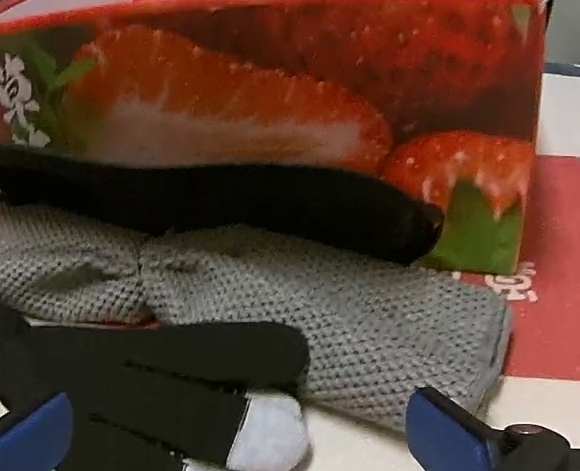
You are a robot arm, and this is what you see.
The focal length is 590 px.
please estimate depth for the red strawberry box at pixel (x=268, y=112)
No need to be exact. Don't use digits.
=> twenty-five centimetres
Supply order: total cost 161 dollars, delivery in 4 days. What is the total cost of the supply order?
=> The total cost is 161 dollars.
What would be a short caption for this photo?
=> Gray cloth beside a strawberry-print box
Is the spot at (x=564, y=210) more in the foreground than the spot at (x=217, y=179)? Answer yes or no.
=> no
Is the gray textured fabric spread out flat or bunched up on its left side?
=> It is bunched up on its left side.
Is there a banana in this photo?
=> No, none is visible.
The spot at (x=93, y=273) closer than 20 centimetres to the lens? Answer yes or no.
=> no
